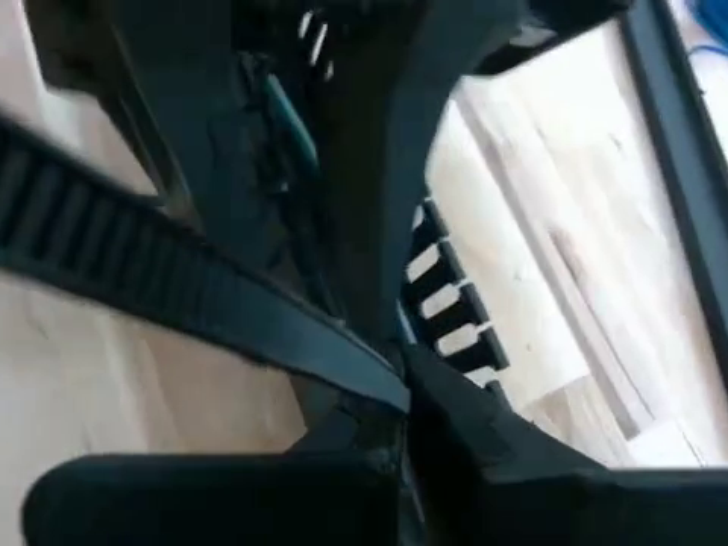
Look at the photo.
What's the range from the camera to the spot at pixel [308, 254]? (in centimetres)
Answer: 11.6
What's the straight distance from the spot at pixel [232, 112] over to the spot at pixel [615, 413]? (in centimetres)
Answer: 20.0
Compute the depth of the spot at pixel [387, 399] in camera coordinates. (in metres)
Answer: 0.075
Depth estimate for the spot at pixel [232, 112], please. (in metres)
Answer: 0.090
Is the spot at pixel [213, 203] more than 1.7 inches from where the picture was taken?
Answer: Yep.
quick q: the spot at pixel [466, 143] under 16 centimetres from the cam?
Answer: Nope.
